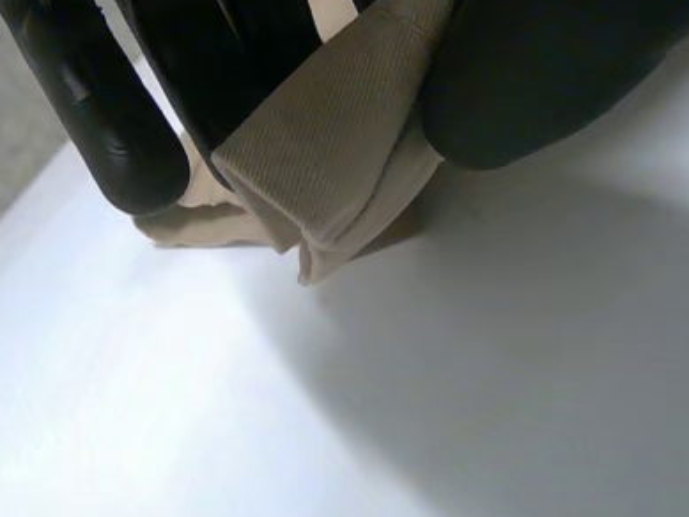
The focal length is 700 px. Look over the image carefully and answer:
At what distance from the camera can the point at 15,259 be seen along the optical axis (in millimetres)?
470

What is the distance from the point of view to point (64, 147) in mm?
597

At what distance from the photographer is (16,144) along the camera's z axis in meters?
0.596

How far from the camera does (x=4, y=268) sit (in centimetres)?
47.2

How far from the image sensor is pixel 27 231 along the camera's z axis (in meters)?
0.500
